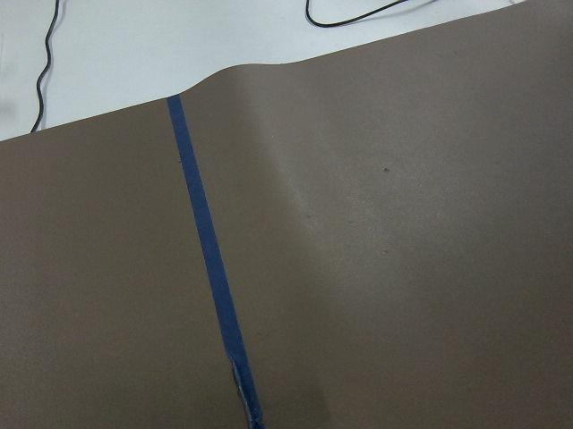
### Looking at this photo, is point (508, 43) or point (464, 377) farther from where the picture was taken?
point (508, 43)

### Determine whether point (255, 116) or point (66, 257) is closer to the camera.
point (66, 257)

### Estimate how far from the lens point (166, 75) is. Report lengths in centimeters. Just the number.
47.9

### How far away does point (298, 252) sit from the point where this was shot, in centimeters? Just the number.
24.5

